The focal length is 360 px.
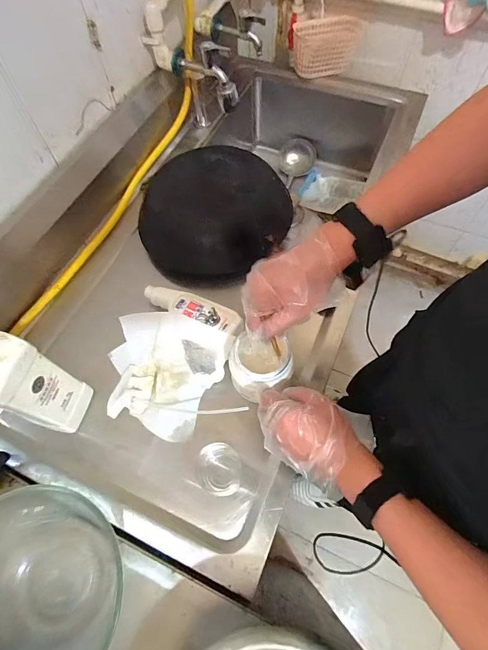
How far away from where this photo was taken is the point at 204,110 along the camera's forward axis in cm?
92.0

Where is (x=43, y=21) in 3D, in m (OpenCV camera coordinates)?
(-0.318, -0.481, 0.564)

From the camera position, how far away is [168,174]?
0.68 m

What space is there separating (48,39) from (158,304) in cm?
46.4

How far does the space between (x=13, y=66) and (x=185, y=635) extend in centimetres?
84.8

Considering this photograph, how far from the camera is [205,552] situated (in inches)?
19.25

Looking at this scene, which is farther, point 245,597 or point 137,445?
point 137,445

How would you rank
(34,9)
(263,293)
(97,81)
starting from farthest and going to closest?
(97,81)
(34,9)
(263,293)

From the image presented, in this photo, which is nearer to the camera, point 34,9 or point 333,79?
point 34,9

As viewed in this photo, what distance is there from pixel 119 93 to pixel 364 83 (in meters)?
0.64

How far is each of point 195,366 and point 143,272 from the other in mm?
306

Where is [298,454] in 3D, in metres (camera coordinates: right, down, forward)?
(0.063, 0.150, 0.411)

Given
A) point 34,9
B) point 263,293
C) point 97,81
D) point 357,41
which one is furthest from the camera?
point 357,41

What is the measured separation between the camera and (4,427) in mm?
575

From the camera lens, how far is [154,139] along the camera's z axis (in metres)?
0.84

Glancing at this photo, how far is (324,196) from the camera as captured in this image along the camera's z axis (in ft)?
3.53

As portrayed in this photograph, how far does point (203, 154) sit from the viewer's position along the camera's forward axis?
0.71 m

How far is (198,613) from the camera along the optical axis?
46.2cm

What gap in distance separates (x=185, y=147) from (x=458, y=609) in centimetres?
99.6

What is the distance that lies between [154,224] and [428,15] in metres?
0.87

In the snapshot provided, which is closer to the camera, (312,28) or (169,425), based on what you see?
(169,425)

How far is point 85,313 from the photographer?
687 mm

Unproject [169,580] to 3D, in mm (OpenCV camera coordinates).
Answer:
(-100, 345, 482)
